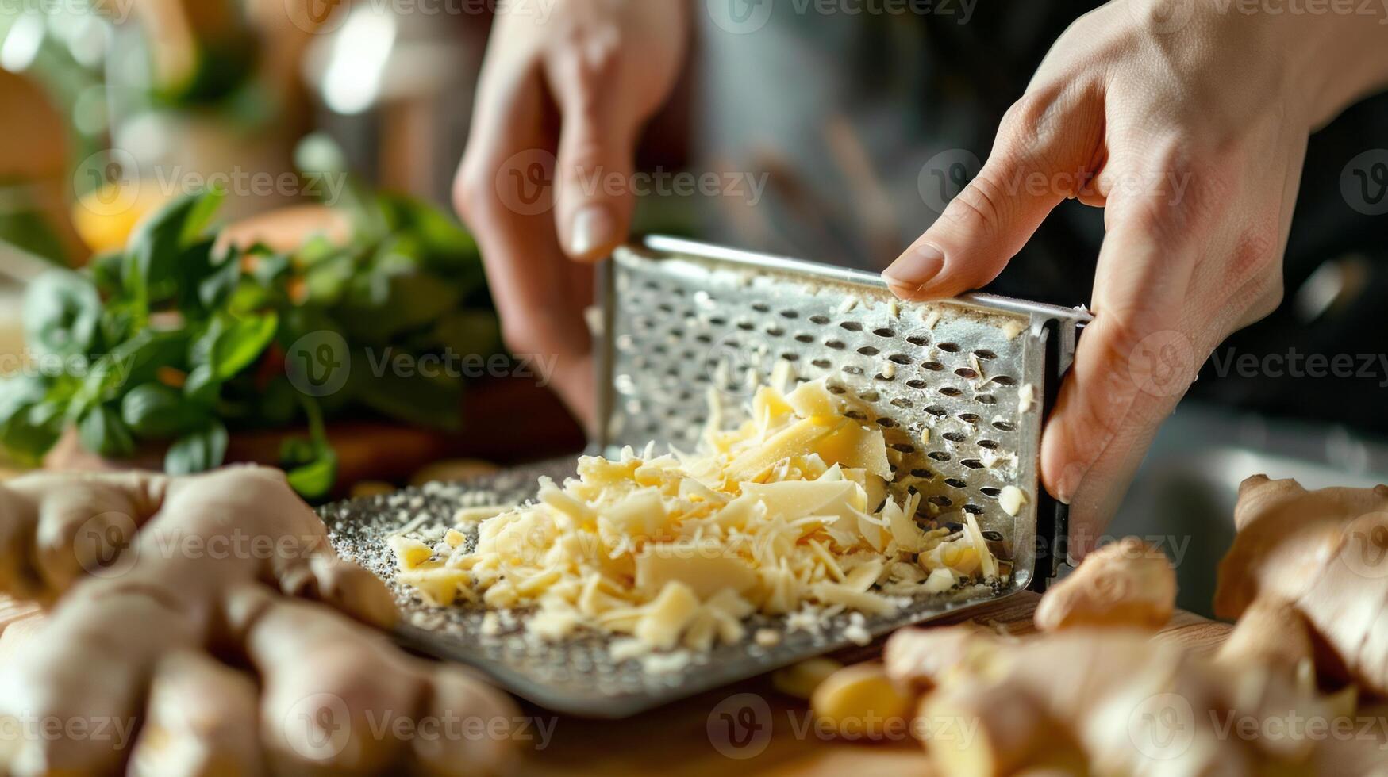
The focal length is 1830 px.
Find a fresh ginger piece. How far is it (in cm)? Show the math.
Pixel: (1113, 590)
Edge pixels: (1036, 612), (1174, 572)
Size in pixels = √((1174 − 1036)² + (612 − 572)²) = 144 px
True size ≈ 3.3 cm
Distance = focal length × true size ÷ size in pixels = 1830 × 3.3 ÷ 144 = 41.9 cm
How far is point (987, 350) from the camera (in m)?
0.470
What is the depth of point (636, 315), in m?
0.587
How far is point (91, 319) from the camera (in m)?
0.616
